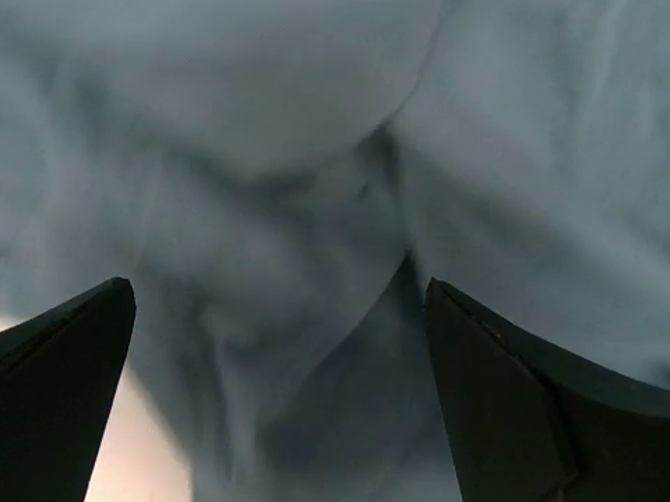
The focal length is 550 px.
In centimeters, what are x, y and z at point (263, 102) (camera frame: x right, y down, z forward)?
(-2.4, -4.8, 17.6)

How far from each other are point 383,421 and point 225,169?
0.366 ft

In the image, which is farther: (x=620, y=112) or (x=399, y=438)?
(x=399, y=438)

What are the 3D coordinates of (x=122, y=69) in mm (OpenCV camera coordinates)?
(-73, -62, 180)

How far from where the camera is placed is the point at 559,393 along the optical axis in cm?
8.0

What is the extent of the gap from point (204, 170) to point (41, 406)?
11.0cm

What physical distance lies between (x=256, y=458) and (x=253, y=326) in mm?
61

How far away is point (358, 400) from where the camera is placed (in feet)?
0.692

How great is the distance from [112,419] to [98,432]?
4.53 inches

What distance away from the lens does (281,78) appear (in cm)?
17.1

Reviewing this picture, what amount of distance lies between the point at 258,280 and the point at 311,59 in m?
0.079

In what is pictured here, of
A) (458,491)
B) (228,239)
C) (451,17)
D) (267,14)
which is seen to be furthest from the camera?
(458,491)

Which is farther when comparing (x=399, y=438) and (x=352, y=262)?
(x=399, y=438)

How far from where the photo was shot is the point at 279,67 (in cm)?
17.0

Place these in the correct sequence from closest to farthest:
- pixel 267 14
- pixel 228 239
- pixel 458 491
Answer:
pixel 267 14 < pixel 228 239 < pixel 458 491

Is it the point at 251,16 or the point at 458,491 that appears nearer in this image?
the point at 251,16

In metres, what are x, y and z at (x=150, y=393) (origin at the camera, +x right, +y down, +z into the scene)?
(-0.076, 0.058, 0.221)

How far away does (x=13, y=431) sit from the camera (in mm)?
86

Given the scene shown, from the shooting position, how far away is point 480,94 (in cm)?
15.1

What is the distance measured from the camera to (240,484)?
230mm

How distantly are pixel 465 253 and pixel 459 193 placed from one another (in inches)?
0.84

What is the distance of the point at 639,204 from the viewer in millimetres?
173

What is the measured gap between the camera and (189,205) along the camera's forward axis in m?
0.196
